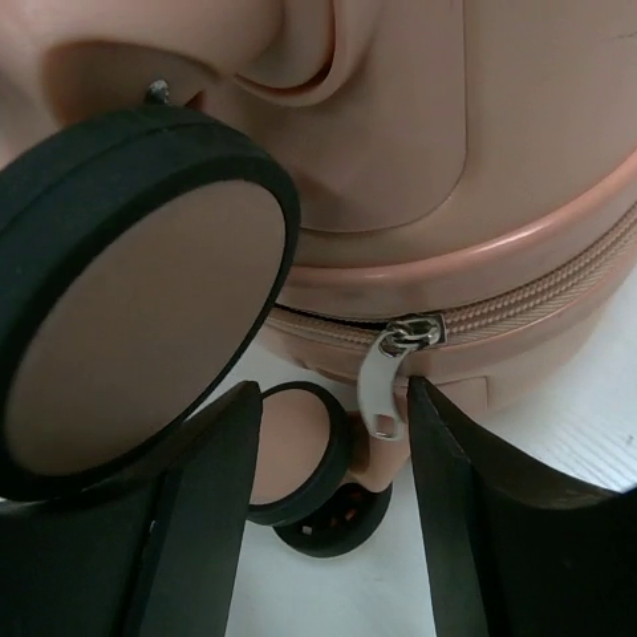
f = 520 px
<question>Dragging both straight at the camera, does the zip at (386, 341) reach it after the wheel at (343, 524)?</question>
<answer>No</answer>
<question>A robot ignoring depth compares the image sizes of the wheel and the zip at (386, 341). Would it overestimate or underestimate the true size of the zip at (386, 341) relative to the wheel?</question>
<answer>Overestimate</answer>
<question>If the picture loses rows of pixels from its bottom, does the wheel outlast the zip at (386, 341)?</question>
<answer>No</answer>
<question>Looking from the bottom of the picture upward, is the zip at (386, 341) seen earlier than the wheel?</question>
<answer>No</answer>
